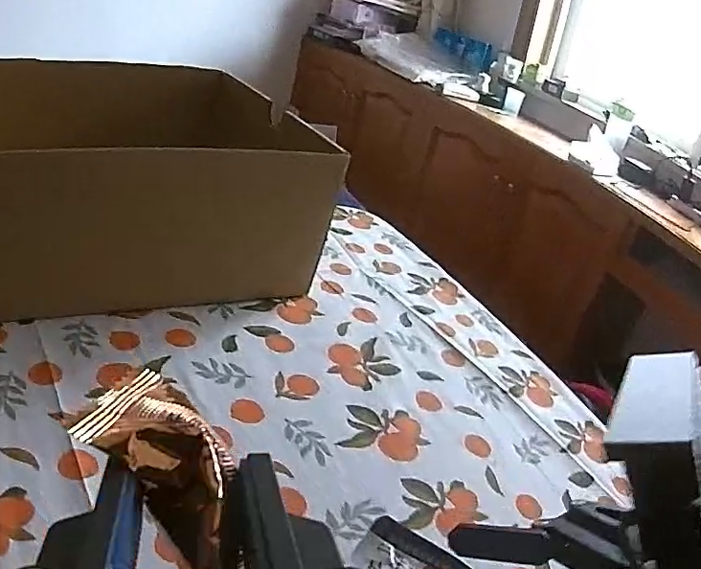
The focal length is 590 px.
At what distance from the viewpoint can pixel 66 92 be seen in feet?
1.578

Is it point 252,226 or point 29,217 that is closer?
point 29,217

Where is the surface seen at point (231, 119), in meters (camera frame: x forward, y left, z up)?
(0.548, 0.110, 0.161)

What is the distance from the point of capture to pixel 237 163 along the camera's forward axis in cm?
36.4

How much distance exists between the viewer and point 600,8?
1834mm

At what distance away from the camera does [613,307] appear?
1.505 m

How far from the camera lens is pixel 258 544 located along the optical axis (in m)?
0.084

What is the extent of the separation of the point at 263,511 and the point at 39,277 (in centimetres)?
30.0

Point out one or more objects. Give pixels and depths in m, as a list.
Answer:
- crinkled copper-brown snack packet [173, 463]: 0.106 m
- wooden cabinet [542, 169]: 1.540 m
- open cardboard box [101, 188]: 0.319 m

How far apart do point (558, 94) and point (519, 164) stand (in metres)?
0.481

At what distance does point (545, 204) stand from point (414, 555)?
142.0 centimetres

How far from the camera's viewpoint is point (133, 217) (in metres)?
0.344

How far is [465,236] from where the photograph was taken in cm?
180.7

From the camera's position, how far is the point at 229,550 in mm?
104

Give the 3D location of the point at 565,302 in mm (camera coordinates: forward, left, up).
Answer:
(1535, -593, -40)

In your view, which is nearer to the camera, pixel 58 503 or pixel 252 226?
pixel 58 503

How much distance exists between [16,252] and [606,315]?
4.984 ft

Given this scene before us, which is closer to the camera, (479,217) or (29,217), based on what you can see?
(29,217)
